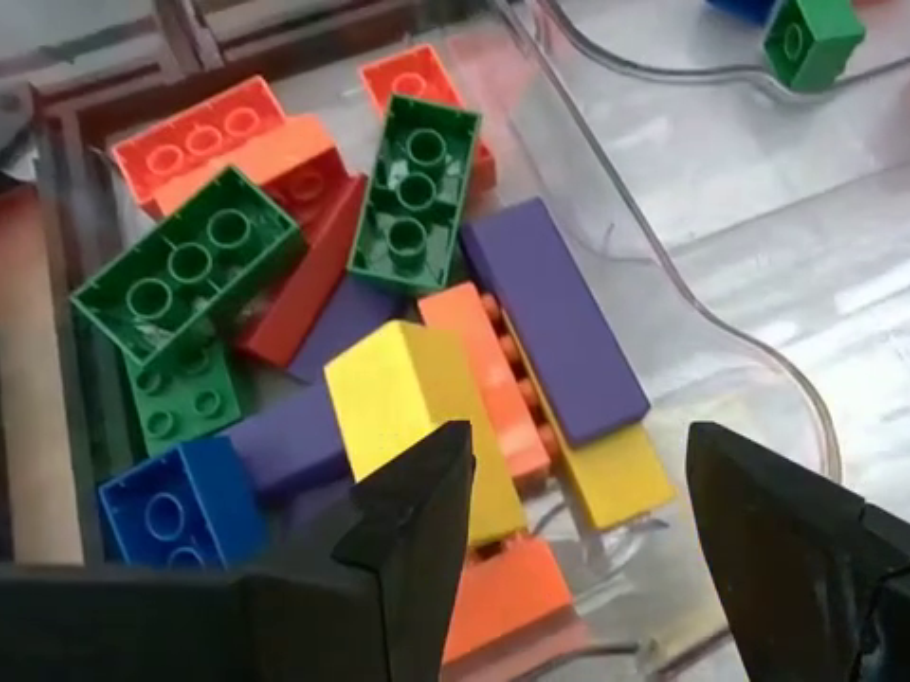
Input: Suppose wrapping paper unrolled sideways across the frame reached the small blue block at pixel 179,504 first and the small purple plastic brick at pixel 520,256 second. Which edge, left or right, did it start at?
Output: Left.
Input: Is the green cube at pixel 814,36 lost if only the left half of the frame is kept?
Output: Yes.
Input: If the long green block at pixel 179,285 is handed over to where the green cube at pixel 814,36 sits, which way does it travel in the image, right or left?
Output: Right.
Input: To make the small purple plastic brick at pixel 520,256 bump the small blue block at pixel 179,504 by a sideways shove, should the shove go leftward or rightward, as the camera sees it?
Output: Leftward.
